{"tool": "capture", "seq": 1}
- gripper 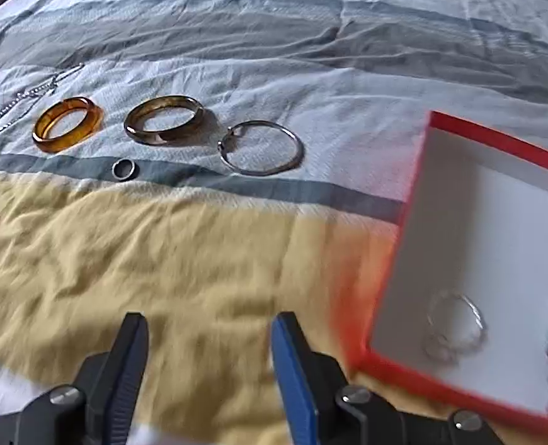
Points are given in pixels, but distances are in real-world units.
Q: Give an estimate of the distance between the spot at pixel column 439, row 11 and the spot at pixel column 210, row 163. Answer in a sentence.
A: The distance is about 51.0 cm.
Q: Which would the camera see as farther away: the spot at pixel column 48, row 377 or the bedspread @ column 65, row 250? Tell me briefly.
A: the bedspread @ column 65, row 250
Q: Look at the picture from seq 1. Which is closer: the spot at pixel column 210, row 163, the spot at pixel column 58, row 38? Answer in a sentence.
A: The spot at pixel column 210, row 163 is closer.
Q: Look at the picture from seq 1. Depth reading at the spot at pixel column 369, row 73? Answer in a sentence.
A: The depth is 39.4 cm.
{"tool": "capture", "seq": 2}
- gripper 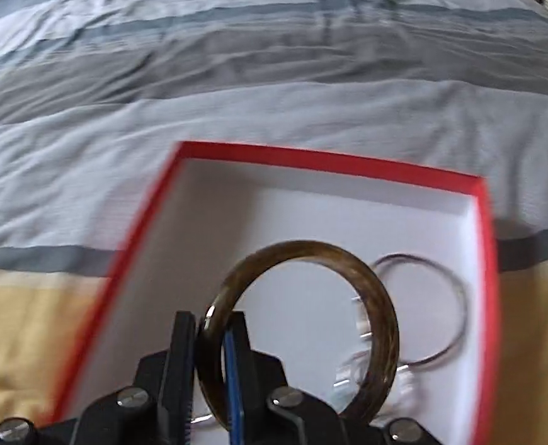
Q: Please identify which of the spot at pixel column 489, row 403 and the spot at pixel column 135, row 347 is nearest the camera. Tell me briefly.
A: Closer: the spot at pixel column 489, row 403
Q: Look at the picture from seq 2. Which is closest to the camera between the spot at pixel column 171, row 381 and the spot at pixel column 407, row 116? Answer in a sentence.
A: That's the spot at pixel column 171, row 381.
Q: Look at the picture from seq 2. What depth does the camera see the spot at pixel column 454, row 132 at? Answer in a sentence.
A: Its depth is about 29.6 cm.
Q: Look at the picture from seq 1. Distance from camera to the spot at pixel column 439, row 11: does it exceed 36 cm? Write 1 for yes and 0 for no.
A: 1
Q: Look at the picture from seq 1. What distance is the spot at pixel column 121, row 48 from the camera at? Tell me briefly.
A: 45.9 cm or so.
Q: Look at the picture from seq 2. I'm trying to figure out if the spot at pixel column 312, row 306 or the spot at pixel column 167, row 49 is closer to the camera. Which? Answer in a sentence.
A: The closer one is the spot at pixel column 312, row 306.
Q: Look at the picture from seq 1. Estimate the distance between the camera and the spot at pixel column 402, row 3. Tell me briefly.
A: Roughly 55.5 cm from the viewpoint.
